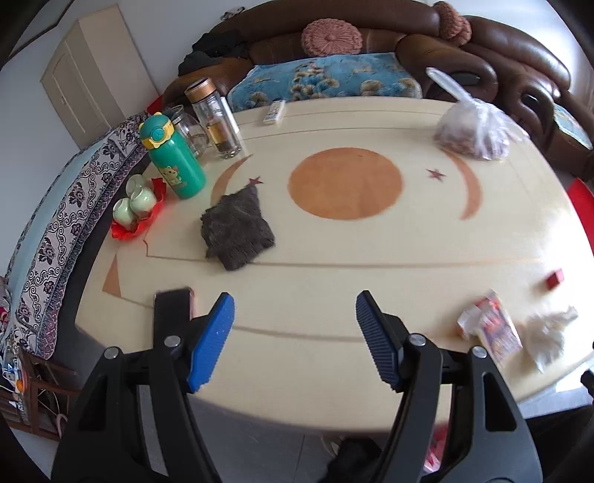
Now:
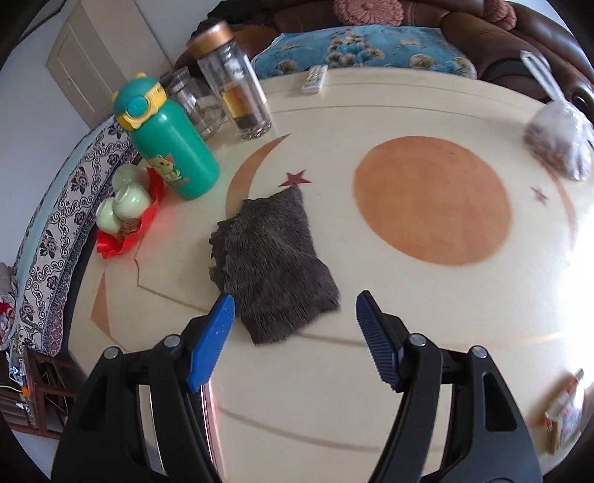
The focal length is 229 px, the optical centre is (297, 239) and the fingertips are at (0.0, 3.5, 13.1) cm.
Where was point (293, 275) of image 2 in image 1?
[248, 226]
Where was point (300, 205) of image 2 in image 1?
[255, 194]
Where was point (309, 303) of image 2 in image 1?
[256, 240]
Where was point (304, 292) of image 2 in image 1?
[253, 234]
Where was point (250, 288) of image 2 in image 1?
[224, 236]
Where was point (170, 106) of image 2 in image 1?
[176, 134]
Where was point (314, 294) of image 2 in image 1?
[259, 235]
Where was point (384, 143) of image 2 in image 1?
[313, 155]
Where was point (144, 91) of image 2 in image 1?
[162, 125]
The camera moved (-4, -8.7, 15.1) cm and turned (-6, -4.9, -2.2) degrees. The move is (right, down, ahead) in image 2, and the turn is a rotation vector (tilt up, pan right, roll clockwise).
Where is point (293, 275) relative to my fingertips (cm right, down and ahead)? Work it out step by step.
Match in image 1: (248, 226)
Lens distortion: small
Without the rotation = (248, 226) rotated by (6, 4.9, 2.2) degrees = (269, 201)
Shift in y = 201 - 275 = -74 px
Pixels from centre = 201 - 239 = -38 px
Depth = (focal length * move down - pixels from centre * move ahead) / shift = (229 * (-8.7) - (-38) * 15.1) / (-74) = (-1992.3 - (-573.8)) / (-74) = -1418.5 / (-74) = 19.2 cm
Right of the camera = (x - centre x) * depth / focal length = (293 - 297) * 19.2 / 229 = -0.3 cm
Down from the camera = (y - centre y) * depth / focal length = (275 - 239) * 19.2 / 229 = 3.0 cm
Offset = (right, down, depth) - fingertips = (-0.3, 3.0, 19.2) - (0.0, 3.5, 13.1) = (-0.3, -0.5, 6.1) cm
Between the fingers? no
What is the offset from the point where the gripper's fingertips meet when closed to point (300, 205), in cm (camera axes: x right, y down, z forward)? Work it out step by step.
Match in image 1: (255, 194)
Lens distortion: small
Without the rotation = (255, 194) rotated by (6, 4.9, 2.2) degrees = (276, 168)
Shift in y = 168 - 205 = -37 px
Pixels from centre = 168 - 239 = -71 px
Depth = (focal length * move down - pixels from centre * move ahead) / shift = (229 * (-8.7) - (-71) * 15.1) / (-37) = (-1992.3 - (-1072.1)) / (-37) = -920.2 / (-37) = 24.9 cm
Right of the camera = (x - centre x) * depth / focal length = (300 - 297) * 24.9 / 229 = 0.3 cm
Down from the camera = (y - centre y) * depth / focal length = (205 - 239) * 24.9 / 229 = -3.7 cm
Offset = (right, down, depth) - fingertips = (0.3, -3.7, 24.9) - (0.0, 3.5, 13.1) = (0.3, -7.2, 11.8) cm
Between the fingers? no
